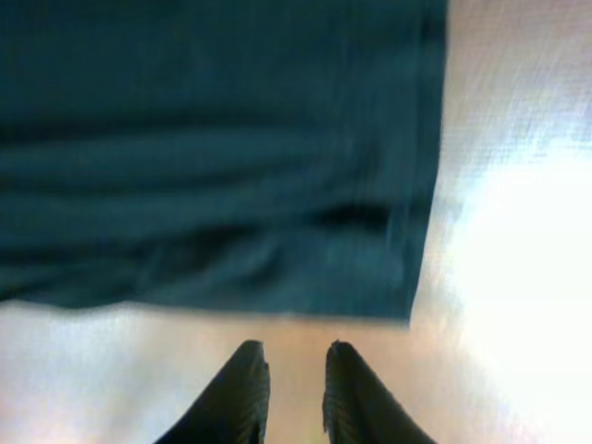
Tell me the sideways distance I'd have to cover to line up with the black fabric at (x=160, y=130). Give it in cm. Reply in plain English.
About 6.0 cm to the left, I think.

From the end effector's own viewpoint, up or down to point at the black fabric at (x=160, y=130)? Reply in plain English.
In the picture, up.

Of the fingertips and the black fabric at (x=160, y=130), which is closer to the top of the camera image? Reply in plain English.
The black fabric at (x=160, y=130) is closer to the top edge than the fingertips.

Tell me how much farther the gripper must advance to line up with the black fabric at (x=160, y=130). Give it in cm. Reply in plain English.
The black fabric at (x=160, y=130) is 11.4 cm ahead.

